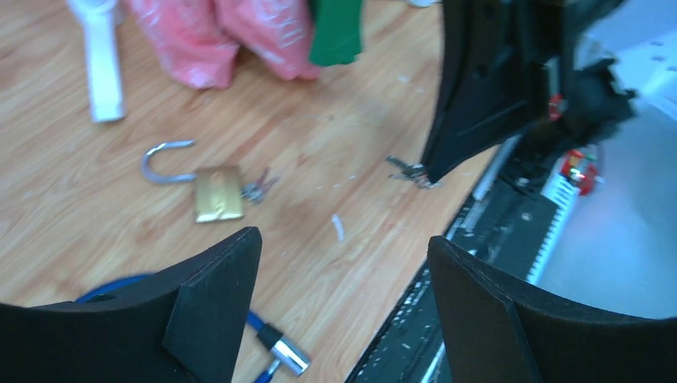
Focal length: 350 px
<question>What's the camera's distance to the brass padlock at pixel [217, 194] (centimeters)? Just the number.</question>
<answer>39.4</answer>
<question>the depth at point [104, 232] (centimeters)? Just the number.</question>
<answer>37.2</answer>
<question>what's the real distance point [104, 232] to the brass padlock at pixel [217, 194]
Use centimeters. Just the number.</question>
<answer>12.5</answer>
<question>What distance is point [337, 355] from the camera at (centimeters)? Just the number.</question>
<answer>37.4</answer>
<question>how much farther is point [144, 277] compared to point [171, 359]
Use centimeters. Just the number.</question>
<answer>28.9</answer>
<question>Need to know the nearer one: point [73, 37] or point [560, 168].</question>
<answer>point [73, 37]</answer>
